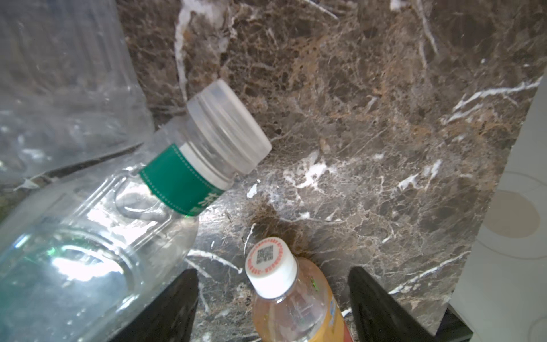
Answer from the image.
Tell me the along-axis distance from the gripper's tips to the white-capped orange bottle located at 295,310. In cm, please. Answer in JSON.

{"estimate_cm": 0.9}

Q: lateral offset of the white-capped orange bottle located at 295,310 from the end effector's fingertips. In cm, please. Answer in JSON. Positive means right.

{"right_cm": 1.5}

